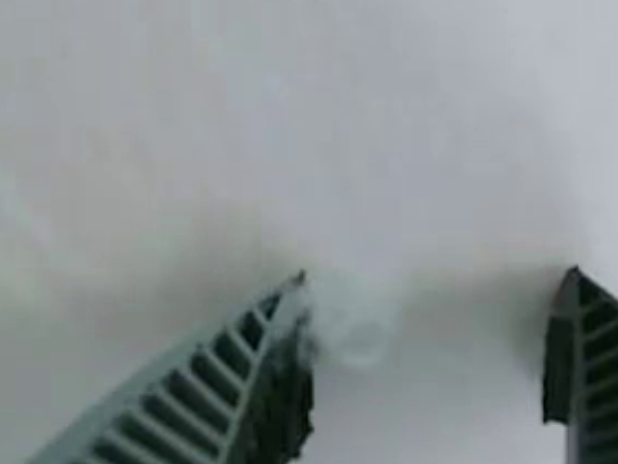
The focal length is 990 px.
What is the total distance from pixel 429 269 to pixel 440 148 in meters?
0.019

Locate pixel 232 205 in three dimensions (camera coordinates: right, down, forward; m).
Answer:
(-0.012, -0.004, 0.151)

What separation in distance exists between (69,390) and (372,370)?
0.047 metres

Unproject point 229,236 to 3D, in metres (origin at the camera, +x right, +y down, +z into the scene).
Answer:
(-0.012, 0.001, 0.152)

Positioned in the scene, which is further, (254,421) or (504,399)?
(504,399)

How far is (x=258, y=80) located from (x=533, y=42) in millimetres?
41

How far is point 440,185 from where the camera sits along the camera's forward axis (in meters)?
0.149

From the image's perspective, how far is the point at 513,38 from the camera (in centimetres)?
14.4

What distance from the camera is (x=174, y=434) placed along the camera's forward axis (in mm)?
105

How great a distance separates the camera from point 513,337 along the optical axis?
0.154 meters

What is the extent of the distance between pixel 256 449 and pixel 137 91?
0.061 metres

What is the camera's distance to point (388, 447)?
0.522ft

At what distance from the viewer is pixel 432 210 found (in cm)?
15.0

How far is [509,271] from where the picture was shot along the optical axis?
152 mm

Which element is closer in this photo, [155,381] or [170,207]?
[155,381]

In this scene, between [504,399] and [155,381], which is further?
[504,399]

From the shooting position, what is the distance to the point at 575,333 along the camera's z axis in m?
0.119

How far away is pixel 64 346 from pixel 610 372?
84 mm

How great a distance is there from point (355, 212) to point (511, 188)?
24 millimetres

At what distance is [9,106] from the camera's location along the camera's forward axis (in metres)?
0.149

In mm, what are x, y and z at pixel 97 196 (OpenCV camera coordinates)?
(-32, -5, 152)
